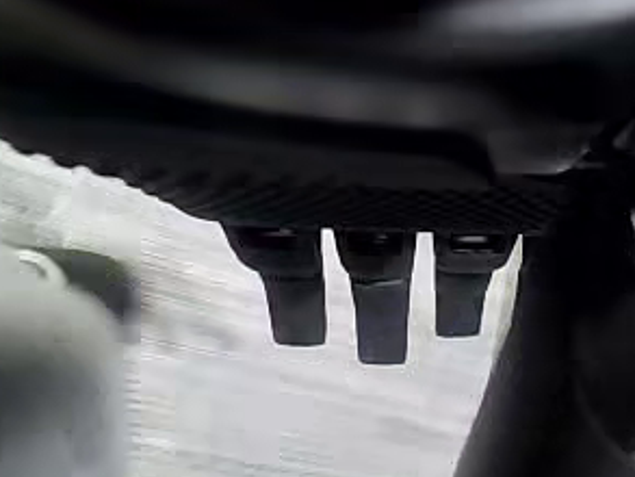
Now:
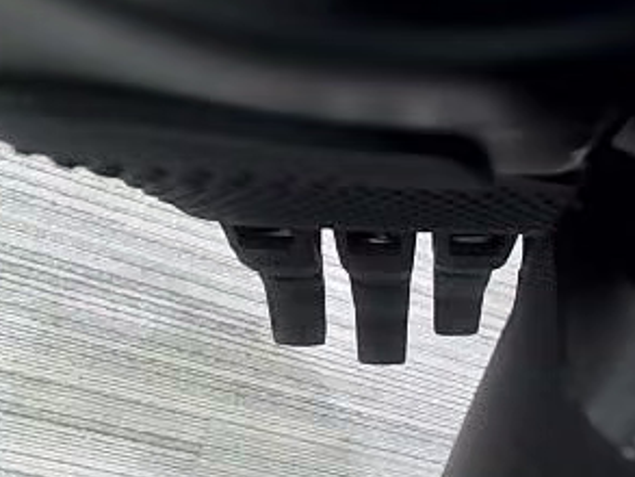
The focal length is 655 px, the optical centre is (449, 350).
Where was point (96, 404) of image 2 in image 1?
out of view
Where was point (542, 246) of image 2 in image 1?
on the gripper
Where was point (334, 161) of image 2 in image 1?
on the gripper
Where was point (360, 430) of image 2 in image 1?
hidden
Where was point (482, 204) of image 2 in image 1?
on the gripper
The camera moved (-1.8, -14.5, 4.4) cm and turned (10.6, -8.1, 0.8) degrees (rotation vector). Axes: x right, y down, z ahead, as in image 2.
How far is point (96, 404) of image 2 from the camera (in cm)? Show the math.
Same point in image 1: out of view, so can't triangulate
Estimated depth ≈ 57.3 cm
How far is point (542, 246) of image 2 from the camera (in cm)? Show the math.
Same point in image 1: it moves with the camera, so can't triangulate
Estimated depth ≈ 7.3 cm
